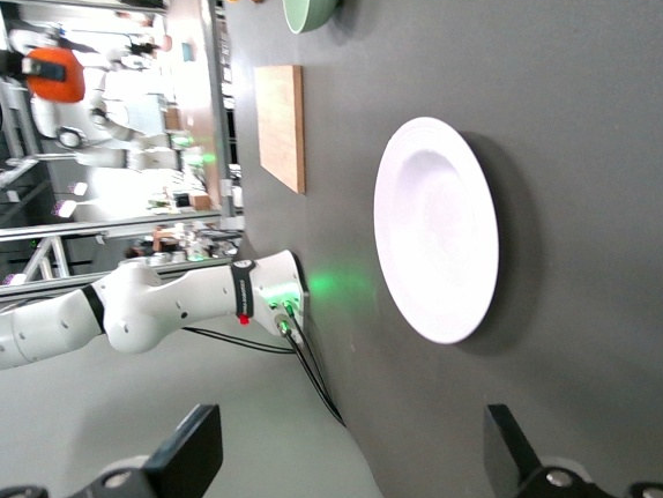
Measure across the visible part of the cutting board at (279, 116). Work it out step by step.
Real size ≈ 23.3 cm
Opposite edges: (278, 66), (282, 182)
Apparent size = √((282 − 278)² + (182 − 66)²) = 116 px
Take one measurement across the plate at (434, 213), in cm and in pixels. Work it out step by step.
Real size ≈ 21.2 cm
Opposite edges: (424, 118), (447, 344)
Apparent size = √((447 − 424)² + (344 − 118)²) = 227 px
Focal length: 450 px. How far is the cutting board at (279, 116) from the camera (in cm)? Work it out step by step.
Distance = focal length × real size ÷ apparent size = 450 × 23.3 ÷ 116 = 90.4 cm
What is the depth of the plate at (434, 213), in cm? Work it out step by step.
Distance = focal length × real size ÷ apparent size = 450 × 21.2 ÷ 227 = 42.0 cm
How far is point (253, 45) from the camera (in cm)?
109.3
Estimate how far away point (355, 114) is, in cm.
62.7
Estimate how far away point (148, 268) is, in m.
0.939
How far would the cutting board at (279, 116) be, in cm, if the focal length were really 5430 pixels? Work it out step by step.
Distance = focal length × real size ÷ apparent size = 5430 × 23.3 ÷ 116 = 1090.7 cm
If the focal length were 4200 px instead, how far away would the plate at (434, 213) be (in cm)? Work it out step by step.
Distance = focal length × real size ÷ apparent size = 4200 × 21.2 ÷ 227 = 392.2 cm
